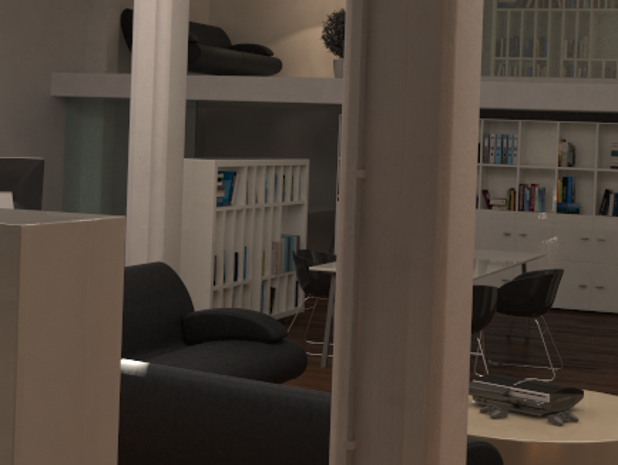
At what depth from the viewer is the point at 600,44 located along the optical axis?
659 inches

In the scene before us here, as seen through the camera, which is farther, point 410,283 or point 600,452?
point 600,452

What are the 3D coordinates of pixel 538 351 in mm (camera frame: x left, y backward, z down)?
(-2431, -13308, 1255)

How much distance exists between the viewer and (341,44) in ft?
61.3

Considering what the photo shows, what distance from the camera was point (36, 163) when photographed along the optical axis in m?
14.1

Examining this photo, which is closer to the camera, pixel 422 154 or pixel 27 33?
pixel 422 154

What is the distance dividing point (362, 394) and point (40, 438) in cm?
121

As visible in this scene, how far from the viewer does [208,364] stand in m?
8.87

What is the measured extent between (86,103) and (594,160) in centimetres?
769

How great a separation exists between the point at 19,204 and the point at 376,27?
10323 mm

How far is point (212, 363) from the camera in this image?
29.3ft

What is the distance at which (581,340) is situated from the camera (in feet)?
46.4

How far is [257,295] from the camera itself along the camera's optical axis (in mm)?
13949

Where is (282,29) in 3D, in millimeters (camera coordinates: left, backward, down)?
(474, -22717, -3666)

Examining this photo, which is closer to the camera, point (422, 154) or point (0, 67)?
point (422, 154)

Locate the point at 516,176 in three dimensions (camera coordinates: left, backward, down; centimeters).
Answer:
(-282, -1702, -76)

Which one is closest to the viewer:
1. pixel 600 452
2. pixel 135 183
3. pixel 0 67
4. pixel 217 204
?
pixel 600 452

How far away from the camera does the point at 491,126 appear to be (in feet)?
56.1

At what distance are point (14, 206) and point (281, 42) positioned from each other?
31.5 ft

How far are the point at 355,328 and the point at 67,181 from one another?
15501 millimetres

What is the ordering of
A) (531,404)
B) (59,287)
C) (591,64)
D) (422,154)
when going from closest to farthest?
1. (59,287)
2. (422,154)
3. (531,404)
4. (591,64)

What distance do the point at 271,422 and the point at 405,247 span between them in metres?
1.28

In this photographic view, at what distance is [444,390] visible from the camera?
442cm
